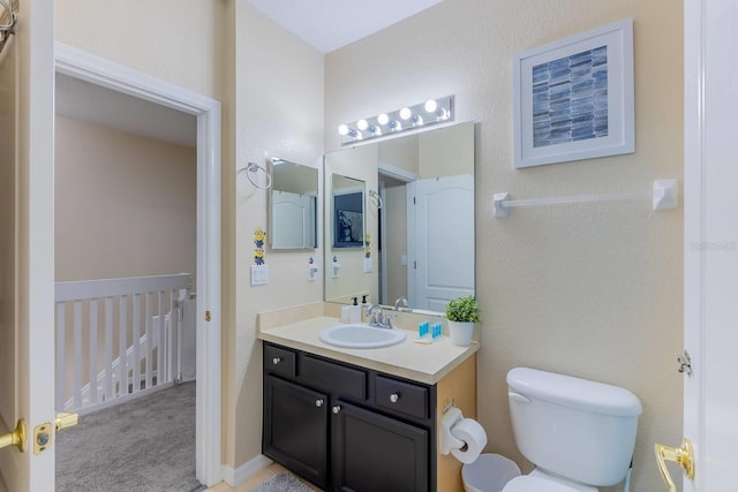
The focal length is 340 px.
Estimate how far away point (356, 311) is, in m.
2.201
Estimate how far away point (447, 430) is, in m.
1.419
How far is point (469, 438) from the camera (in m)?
1.425
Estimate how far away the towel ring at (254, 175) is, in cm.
198.4
